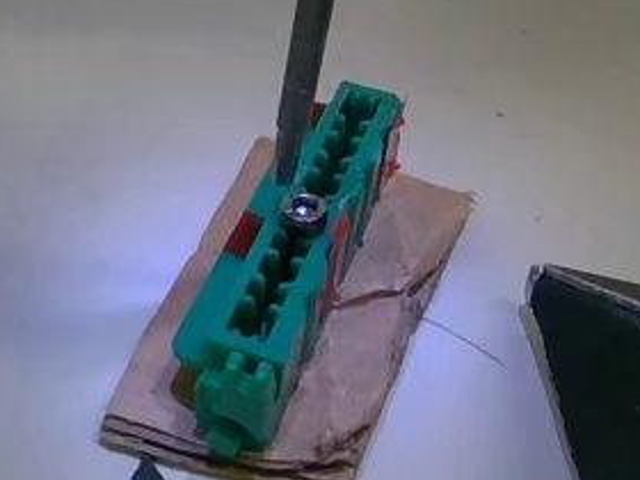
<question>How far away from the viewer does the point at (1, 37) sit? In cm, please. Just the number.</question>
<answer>13.8</answer>
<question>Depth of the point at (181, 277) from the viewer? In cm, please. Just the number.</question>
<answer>10.9</answer>
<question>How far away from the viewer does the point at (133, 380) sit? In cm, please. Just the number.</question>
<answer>9.8</answer>
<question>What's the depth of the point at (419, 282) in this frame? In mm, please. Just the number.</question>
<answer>111</answer>
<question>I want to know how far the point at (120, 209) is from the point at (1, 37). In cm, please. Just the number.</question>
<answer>4.4</answer>
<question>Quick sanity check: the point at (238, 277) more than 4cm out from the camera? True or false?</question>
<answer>true</answer>
